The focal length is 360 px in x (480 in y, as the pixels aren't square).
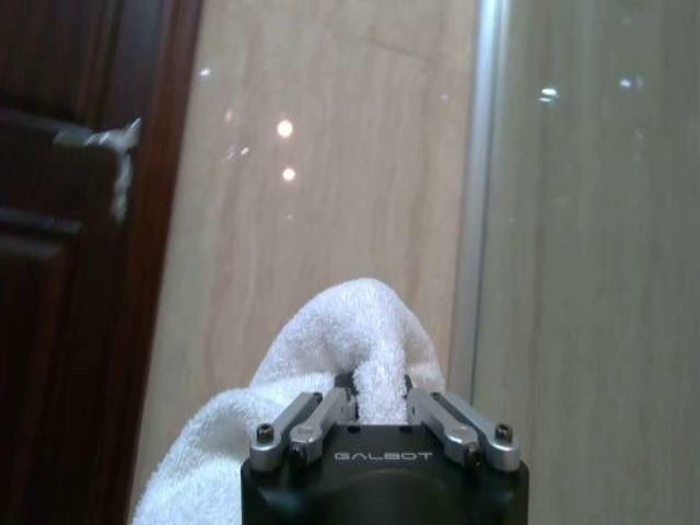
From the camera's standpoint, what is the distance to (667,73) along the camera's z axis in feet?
2.626

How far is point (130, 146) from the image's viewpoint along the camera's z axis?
2.178 ft

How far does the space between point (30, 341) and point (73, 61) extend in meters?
0.394

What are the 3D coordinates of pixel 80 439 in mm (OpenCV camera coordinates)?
(-494, 228, 632)

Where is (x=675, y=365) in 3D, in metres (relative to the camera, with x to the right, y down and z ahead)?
(0.664, 0.152, 0.747)

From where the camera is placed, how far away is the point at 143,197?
0.564 m

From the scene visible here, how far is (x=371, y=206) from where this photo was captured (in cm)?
65.4

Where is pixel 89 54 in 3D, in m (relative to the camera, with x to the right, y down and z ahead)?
(-0.509, -0.306, 0.673)

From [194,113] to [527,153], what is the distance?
633 mm

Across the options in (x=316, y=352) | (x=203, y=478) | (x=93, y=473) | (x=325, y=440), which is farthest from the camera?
(x=93, y=473)

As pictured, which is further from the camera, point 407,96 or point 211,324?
point 407,96

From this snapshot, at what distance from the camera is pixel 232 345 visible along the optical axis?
0.592 meters

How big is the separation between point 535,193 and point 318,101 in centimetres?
44.7

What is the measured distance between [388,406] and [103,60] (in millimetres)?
788

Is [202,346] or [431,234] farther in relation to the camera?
[431,234]

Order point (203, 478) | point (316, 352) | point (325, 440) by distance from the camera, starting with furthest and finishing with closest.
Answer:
point (316, 352) → point (203, 478) → point (325, 440)

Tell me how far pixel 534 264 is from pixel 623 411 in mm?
290

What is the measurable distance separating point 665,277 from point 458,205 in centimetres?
48.0

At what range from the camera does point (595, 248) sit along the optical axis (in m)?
0.734

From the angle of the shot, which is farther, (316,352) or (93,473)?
(93,473)

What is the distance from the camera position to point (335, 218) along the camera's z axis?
640 millimetres

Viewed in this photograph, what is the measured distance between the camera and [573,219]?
0.730 meters

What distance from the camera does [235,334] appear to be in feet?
1.950
